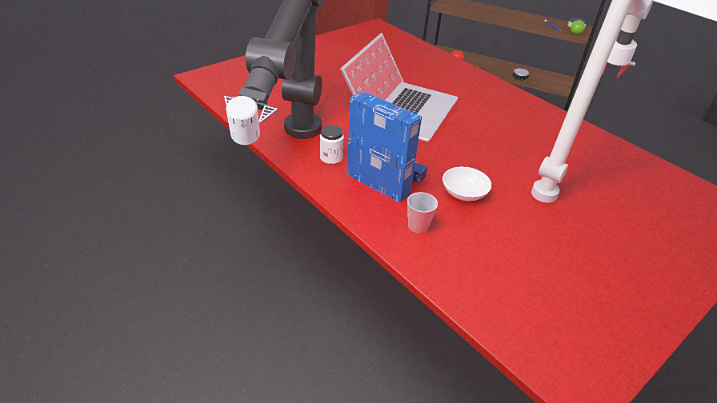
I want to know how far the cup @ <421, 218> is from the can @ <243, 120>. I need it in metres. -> I get 0.53 m.
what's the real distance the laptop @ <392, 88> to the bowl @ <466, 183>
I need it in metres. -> About 0.59 m, straight-line.
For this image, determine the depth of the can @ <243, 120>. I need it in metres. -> Close to 1.26 m.
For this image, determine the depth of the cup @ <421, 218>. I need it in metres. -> 1.43 m.
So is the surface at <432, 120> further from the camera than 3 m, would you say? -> no
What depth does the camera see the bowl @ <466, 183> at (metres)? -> Estimated at 1.65 m.
